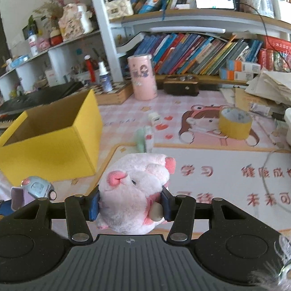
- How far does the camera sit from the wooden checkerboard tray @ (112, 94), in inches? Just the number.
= 22.5
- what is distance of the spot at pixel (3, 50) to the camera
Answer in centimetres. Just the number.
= 98.1
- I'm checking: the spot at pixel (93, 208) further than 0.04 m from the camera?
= Yep
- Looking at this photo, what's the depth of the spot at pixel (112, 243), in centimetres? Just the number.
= 5.2
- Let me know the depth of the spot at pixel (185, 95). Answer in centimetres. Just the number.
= 57.7
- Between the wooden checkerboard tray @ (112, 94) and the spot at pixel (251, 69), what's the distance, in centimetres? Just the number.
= 55.7
